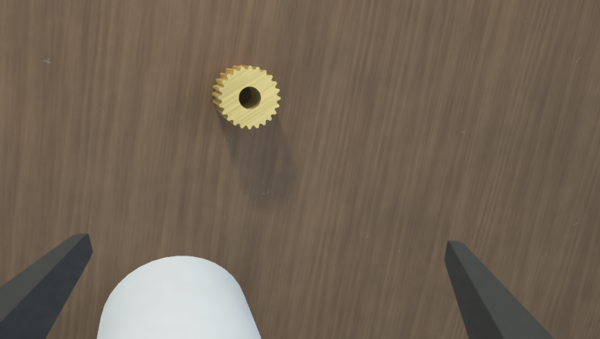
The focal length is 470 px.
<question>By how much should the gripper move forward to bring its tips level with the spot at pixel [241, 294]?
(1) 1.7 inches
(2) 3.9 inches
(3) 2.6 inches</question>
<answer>2</answer>
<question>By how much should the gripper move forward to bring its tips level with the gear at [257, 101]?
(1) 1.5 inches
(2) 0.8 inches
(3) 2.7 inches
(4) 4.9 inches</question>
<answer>4</answer>
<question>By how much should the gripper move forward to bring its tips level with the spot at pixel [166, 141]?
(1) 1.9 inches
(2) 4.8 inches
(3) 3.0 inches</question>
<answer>2</answer>
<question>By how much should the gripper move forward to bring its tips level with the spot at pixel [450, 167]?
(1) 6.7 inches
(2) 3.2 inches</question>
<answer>1</answer>
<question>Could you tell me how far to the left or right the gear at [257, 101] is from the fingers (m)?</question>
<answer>left by 0.016 metres</answer>
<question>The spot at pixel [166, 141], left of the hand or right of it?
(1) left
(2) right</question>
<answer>1</answer>
